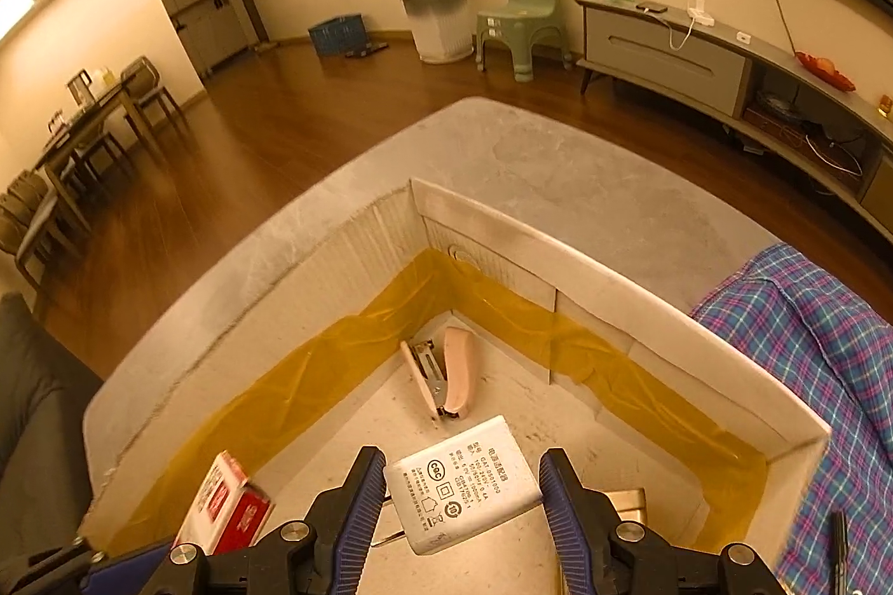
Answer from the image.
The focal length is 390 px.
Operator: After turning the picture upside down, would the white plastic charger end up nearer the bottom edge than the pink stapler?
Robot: no
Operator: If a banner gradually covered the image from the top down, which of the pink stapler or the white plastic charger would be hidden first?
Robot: the pink stapler
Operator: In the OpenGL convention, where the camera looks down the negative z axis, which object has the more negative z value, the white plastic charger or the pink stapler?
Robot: the pink stapler
